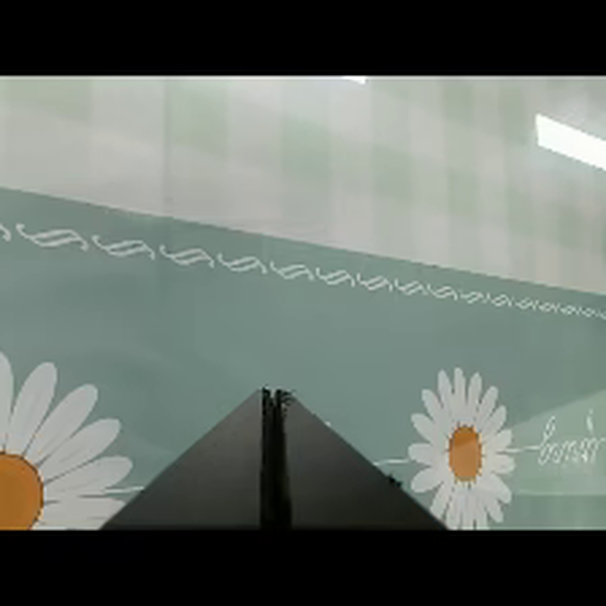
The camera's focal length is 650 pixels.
Input: Distance of the spot at (x=117, y=252) from camera < 0.4 metres? (Y/N)
Output: Y
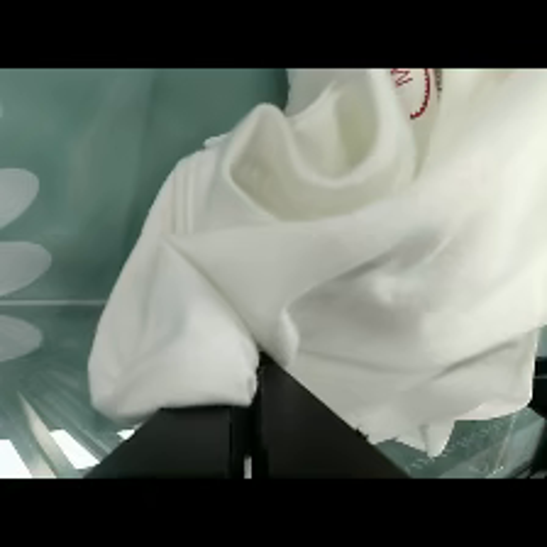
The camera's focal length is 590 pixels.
Input: Distance of the spot at (x=531, y=460) from camera < 0.7 metres? (Y/N)
Output: Y
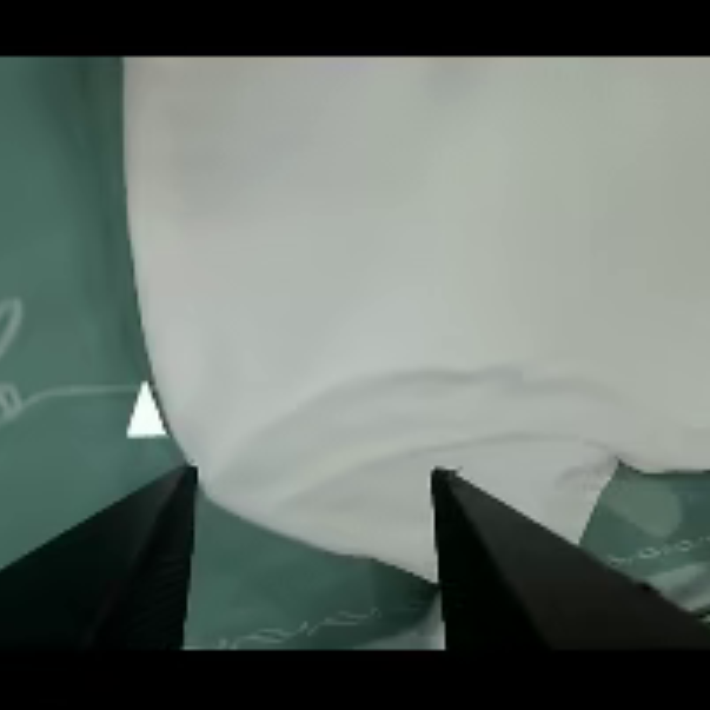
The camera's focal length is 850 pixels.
Input: Distance of the spot at (x=679, y=453) from camera < 0.3 metres? (Y/N)
Output: N
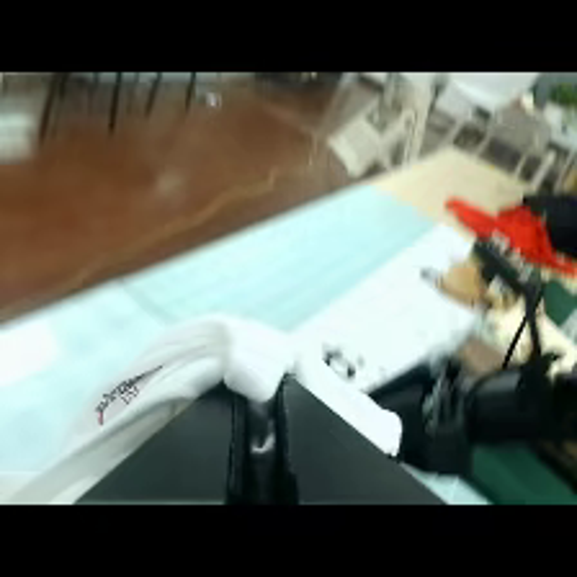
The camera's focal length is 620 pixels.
Input: Distance of the spot at (x=16, y=374) from camera < 1 metre? (Y/N)
Output: Y
